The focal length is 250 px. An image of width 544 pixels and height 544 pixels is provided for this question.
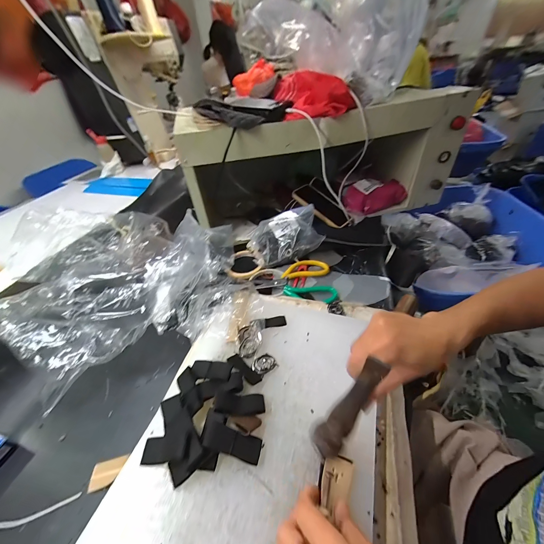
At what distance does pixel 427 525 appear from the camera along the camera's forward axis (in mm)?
329

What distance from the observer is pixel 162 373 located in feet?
1.364

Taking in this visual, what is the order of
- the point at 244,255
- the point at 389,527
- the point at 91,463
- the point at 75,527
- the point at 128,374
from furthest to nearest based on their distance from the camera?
the point at 244,255 → the point at 128,374 → the point at 91,463 → the point at 75,527 → the point at 389,527

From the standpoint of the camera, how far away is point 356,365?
10.77 inches

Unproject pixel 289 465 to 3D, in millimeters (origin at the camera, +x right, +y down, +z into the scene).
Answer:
(19, 206, 272)

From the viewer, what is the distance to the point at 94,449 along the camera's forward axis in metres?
0.339

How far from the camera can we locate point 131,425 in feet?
1.180

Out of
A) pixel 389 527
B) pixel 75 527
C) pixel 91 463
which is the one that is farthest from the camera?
pixel 91 463

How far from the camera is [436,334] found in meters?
0.265

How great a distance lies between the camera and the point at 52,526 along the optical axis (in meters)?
0.281

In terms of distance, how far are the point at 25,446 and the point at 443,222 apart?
3.700 feet

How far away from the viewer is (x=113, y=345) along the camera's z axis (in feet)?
1.443

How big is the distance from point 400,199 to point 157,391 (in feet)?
2.381

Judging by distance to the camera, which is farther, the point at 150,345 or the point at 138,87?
the point at 138,87

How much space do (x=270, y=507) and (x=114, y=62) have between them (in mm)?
1198

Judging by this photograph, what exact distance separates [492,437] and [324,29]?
0.799 metres

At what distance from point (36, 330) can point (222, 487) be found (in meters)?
0.354

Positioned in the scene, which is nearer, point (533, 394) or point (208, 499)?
point (208, 499)

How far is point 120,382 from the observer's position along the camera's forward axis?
0.410 m

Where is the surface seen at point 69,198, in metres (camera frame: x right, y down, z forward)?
(-0.655, -0.238, 0.824)

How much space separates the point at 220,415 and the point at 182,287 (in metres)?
0.274

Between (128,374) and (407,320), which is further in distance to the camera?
(128,374)

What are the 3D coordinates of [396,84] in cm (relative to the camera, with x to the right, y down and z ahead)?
(26.6, -40.2, 54.5)
